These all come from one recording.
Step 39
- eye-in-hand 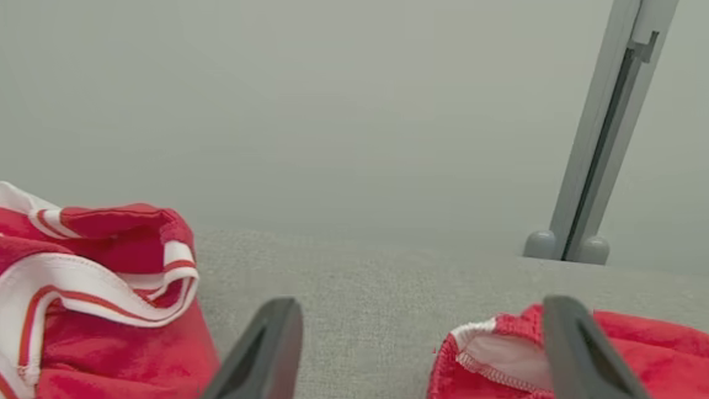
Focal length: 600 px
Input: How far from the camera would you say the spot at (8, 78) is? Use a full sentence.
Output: The estimated depth of the spot at (8, 78) from the camera is 74.1 centimeters.
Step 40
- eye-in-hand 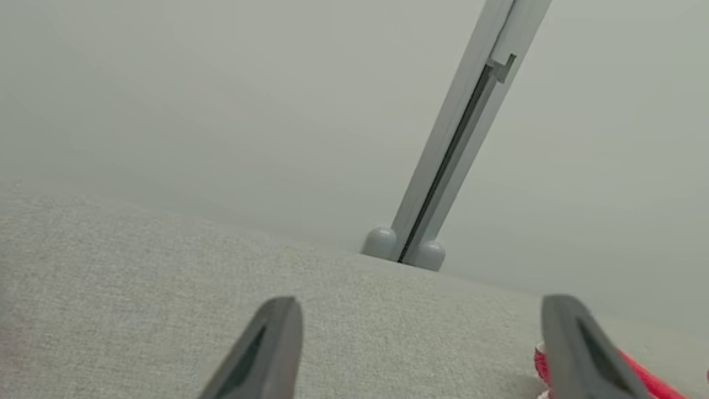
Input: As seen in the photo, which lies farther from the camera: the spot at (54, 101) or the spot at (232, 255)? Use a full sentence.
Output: Of the pair the spot at (54, 101) and the spot at (232, 255), the one farther out is the spot at (54, 101).
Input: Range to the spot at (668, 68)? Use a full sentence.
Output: The depth of the spot at (668, 68) is 72.4 centimeters.
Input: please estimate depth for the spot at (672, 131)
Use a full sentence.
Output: From the viewpoint of this photo, the spot at (672, 131) is 76.2 centimeters away.
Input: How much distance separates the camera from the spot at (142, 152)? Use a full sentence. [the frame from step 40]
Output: The estimated depth of the spot at (142, 152) from the camera is 72.9 centimeters.
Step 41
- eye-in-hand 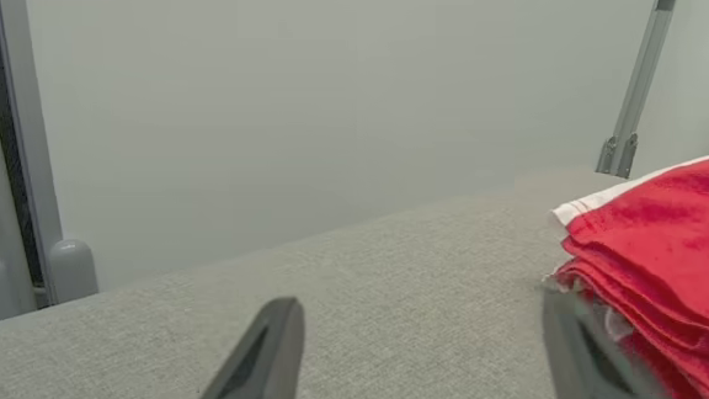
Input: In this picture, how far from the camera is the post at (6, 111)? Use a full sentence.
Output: Relative to the camera, the post at (6, 111) sits at a depth of 55.6 centimeters.
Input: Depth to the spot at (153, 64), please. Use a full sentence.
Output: Judging by eye, the spot at (153, 64) is 60.4 centimeters from the camera.
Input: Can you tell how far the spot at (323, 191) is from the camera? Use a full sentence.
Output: Relative to the camera, the spot at (323, 191) sits at a depth of 78.3 centimeters.
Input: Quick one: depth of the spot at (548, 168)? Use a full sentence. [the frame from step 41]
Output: The z-distance from the camera to the spot at (548, 168) is 105.1 centimeters.
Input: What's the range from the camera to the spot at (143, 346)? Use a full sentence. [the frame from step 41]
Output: Looking through the camera, the spot at (143, 346) is about 28.8 centimeters away.
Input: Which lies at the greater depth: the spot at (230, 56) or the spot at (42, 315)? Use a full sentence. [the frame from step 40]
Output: Of the spot at (230, 56) and the spot at (42, 315), the more remote from the camera is the spot at (230, 56).
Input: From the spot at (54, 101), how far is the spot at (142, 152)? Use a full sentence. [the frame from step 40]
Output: A string stretched from the spot at (54, 101) to the spot at (142, 152) would measure 9.7 centimeters.
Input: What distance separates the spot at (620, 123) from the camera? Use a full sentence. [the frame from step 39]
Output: The spot at (620, 123) sits 70.9 centimeters from the camera.
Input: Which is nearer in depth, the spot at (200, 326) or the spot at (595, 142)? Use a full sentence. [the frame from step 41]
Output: Between the spot at (200, 326) and the spot at (595, 142), the lens is nearest to the spot at (200, 326).
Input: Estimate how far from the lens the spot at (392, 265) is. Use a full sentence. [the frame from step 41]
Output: The spot at (392, 265) has a depth from the camera of 37.5 centimeters.
